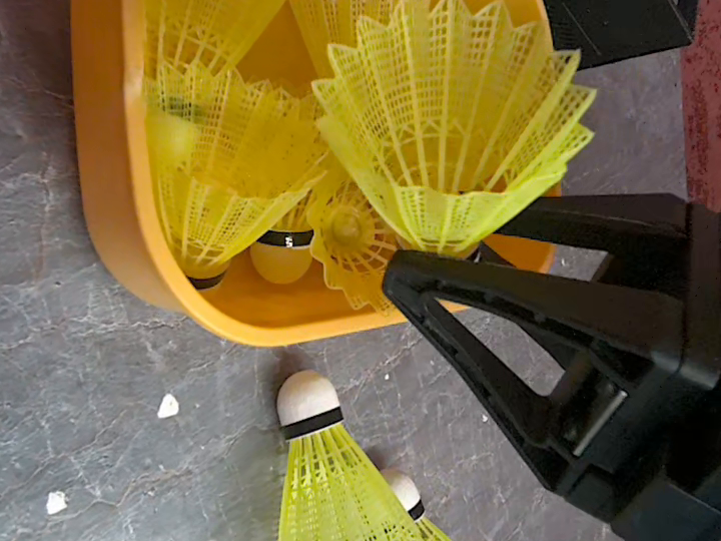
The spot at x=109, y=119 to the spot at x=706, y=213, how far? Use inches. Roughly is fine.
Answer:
7in
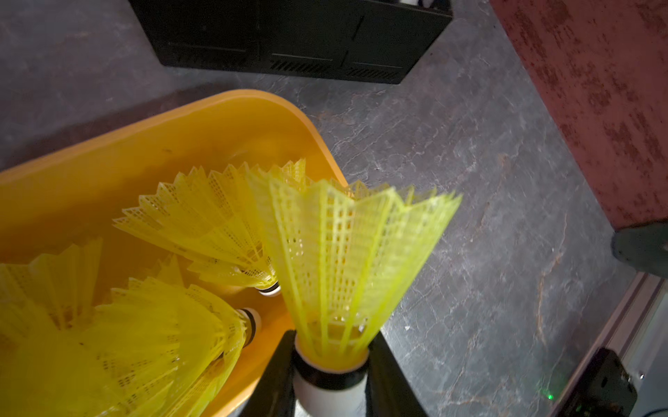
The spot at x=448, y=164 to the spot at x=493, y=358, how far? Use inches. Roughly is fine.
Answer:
9in
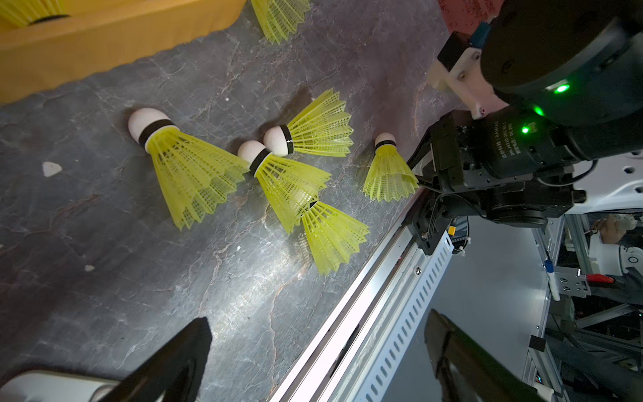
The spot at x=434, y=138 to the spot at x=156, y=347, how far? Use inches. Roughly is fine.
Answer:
11in
